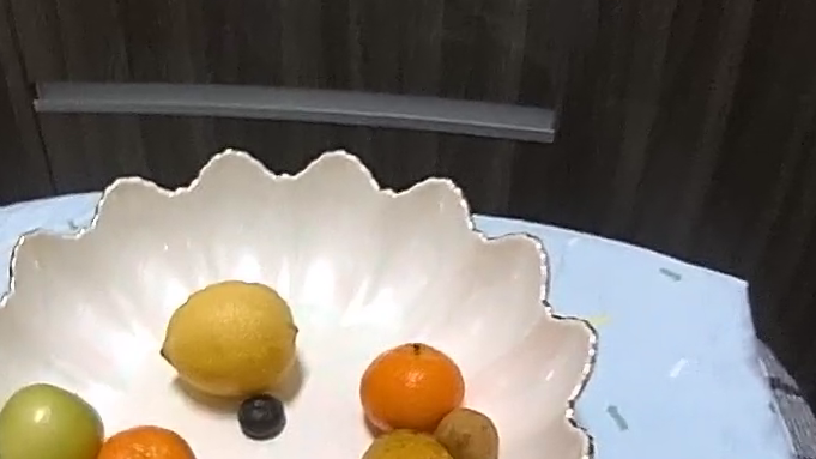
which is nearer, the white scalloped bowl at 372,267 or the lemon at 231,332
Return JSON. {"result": "lemon"}
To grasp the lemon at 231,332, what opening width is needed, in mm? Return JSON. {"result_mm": 60}
